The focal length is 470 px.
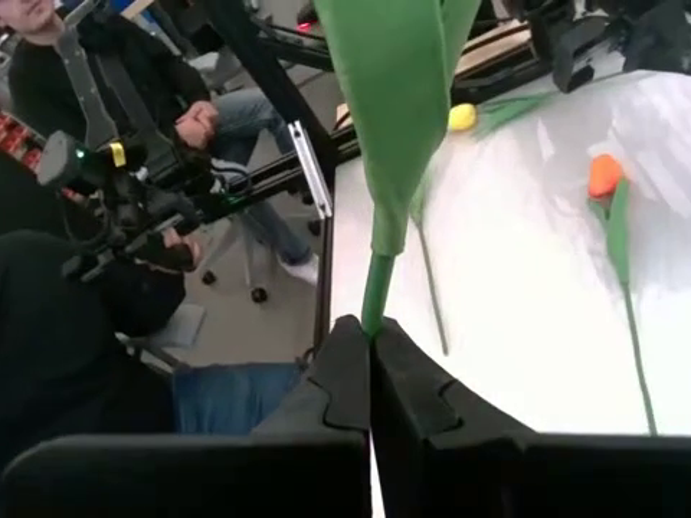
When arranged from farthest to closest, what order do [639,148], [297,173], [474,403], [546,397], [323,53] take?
[297,173] > [323,53] > [639,148] > [546,397] > [474,403]

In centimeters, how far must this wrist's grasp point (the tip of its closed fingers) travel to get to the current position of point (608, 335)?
38.2

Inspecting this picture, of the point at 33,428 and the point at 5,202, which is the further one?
the point at 5,202

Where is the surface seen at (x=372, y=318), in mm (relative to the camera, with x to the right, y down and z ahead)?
(6, 13, 104)

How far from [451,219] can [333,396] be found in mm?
545

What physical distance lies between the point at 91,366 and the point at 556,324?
1.830 feet

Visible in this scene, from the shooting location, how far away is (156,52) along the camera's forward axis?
1269mm

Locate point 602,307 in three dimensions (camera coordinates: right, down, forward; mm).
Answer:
(234, 44, 433)

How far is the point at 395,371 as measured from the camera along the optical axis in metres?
0.078

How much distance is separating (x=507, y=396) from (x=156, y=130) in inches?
25.78

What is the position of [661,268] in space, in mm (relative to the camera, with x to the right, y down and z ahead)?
(283, 9, 428)

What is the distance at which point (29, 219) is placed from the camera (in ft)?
7.397

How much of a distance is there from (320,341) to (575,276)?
291 mm

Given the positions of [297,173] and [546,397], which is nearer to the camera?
[546,397]

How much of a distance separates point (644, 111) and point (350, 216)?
0.376 meters

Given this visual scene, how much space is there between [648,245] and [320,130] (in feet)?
1.492

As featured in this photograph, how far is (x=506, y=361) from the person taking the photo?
446 millimetres

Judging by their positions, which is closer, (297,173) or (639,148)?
(639,148)

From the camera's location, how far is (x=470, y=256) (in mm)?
542

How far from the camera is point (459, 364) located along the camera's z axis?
1.535 feet

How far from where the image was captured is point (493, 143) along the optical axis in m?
0.636

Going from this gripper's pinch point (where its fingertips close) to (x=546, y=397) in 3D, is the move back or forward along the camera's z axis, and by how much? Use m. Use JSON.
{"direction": "forward", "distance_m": 0.299}

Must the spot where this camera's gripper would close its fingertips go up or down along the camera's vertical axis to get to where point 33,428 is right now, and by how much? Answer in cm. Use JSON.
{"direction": "down", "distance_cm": 17.8}

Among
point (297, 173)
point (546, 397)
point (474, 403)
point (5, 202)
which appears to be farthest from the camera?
point (5, 202)

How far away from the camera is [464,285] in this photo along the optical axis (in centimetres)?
52.2

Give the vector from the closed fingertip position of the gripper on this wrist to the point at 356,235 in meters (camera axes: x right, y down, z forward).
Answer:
(0.009, -0.052, 0.545)

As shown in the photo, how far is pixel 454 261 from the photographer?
0.548 meters
